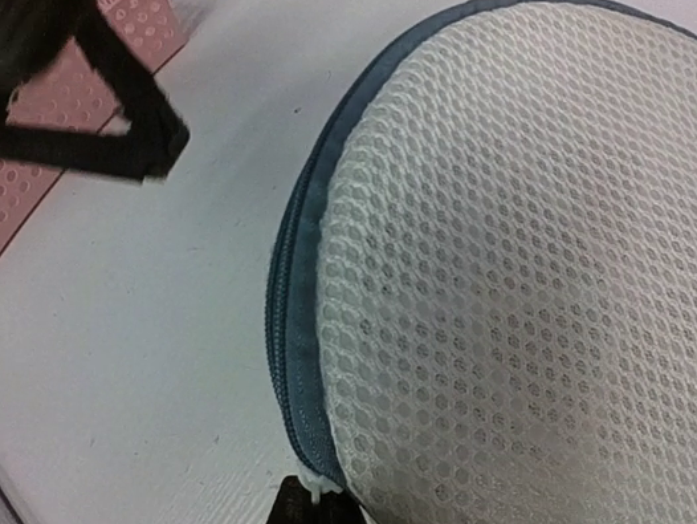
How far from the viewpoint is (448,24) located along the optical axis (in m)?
0.111

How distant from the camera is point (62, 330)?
254 mm

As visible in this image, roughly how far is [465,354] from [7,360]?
0.311 m

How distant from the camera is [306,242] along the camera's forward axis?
92 millimetres

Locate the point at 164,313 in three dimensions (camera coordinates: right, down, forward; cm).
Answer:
(-10.6, 3.0, 24.9)

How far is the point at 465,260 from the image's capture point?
10.1 centimetres

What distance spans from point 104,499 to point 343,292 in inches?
8.46

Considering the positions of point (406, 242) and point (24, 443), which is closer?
point (406, 242)

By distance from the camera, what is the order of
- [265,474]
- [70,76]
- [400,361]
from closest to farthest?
[400,361], [265,474], [70,76]

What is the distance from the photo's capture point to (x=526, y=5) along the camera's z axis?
0.371ft

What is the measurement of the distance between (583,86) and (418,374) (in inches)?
3.78

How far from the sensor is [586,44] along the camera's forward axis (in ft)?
0.374

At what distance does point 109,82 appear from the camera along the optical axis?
100 mm

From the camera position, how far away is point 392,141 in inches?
4.06

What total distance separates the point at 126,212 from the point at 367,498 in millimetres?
273

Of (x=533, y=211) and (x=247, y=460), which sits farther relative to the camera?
(x=247, y=460)

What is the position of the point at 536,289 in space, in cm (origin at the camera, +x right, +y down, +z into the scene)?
(4.5, 0.6, 10.2)

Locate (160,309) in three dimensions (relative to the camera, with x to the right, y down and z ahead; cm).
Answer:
(-11.0, 2.8, 25.1)

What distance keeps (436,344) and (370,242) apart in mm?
26

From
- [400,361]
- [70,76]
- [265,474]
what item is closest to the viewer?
[400,361]

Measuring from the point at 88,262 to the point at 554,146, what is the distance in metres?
0.286

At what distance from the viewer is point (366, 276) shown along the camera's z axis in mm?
94

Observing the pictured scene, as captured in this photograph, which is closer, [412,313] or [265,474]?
[412,313]
